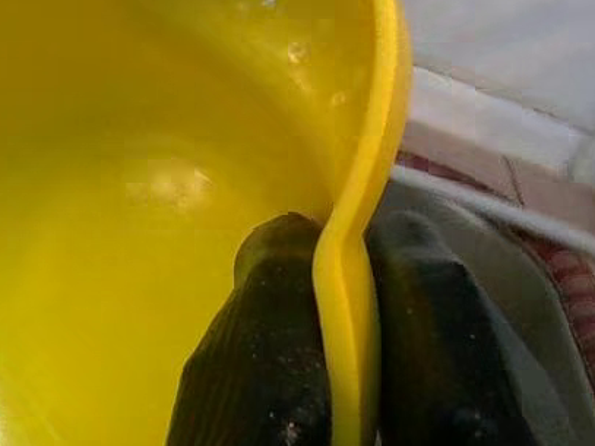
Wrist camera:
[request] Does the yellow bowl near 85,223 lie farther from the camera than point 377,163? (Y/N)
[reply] Y
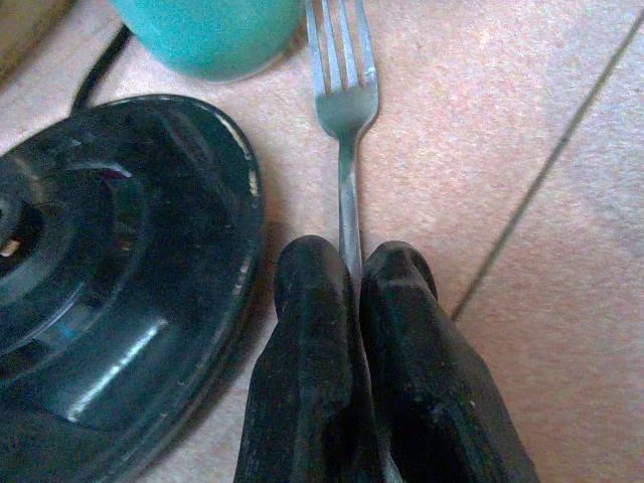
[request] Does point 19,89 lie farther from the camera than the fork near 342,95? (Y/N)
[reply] Y
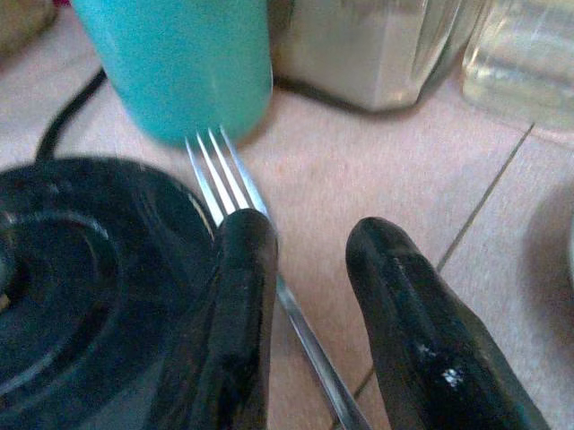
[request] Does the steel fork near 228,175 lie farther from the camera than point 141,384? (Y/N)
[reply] Y
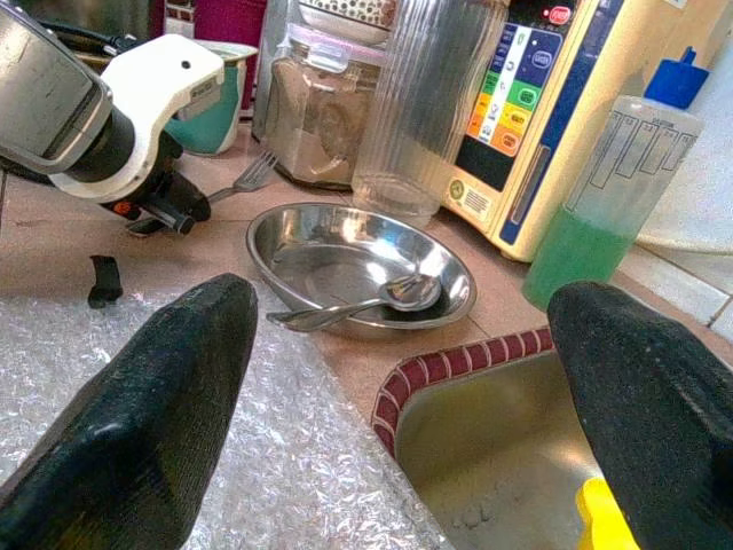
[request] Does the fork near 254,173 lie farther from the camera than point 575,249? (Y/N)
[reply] Y
